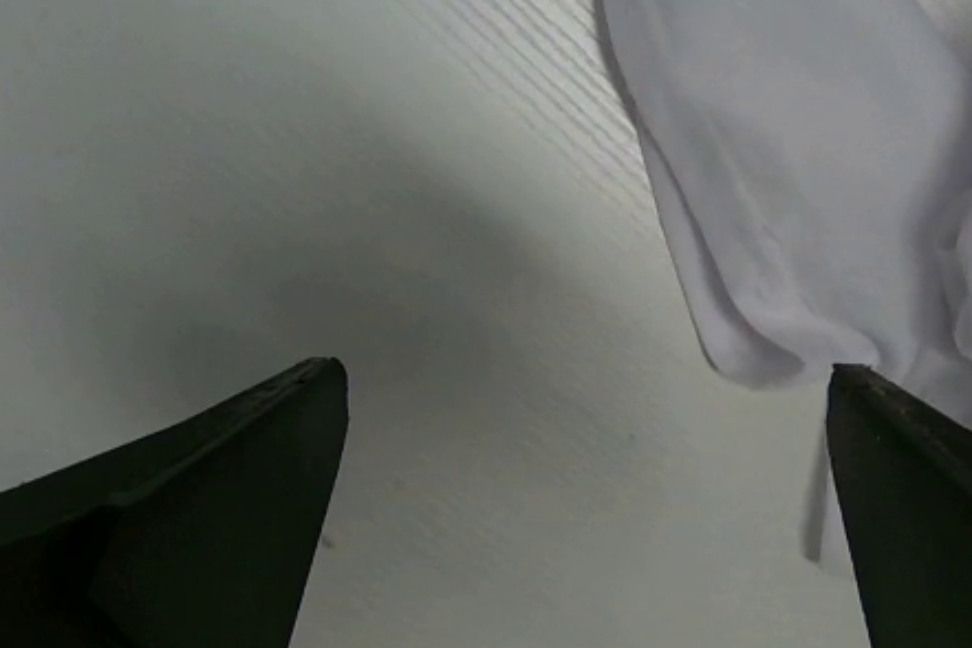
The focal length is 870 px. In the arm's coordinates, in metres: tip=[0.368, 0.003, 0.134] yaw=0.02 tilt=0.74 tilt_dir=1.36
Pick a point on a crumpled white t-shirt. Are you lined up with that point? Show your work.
Crumpled white t-shirt: at (918, 188)
Spot straight below the gripper: (521, 274)
Error right in the image ~ 0.118 m
Error up in the image ~ 0.025 m
Image right, in the arm's axes = (cos(yaw), sin(yaw)) = (cos(0.02), sin(0.02)) = (1.000, 0.020)
Image up, in the arm's axes = (-sin(yaw), cos(yaw)) = (-0.020, 1.000)
Move = error right * image right + error up * image up = 0.118 * (1.000, 0.020) + 0.025 * (-0.020, 1.000) = (0.117, 0.027) m
New position = tip + move = (0.368, 0.003) + (0.117, 0.027) = (0.485, 0.030) m
Distance to move = sqrt(0.117**2 + 0.027**2) = 0.120 m
Lined up (within 0.02 m)? 0.120 >= 0.02, so no
